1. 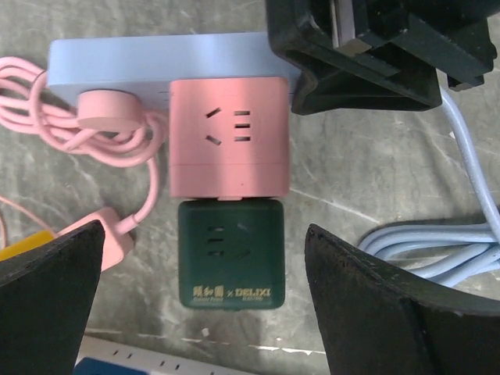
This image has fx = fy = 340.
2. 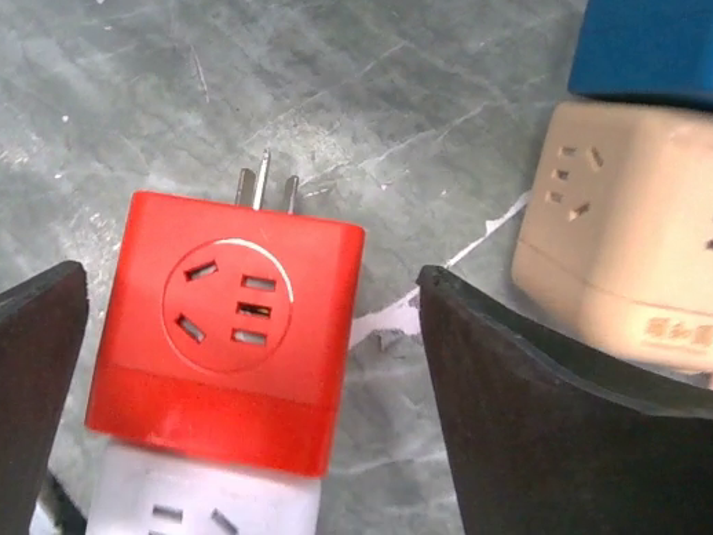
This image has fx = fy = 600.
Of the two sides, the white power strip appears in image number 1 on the left.
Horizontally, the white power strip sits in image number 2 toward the left.
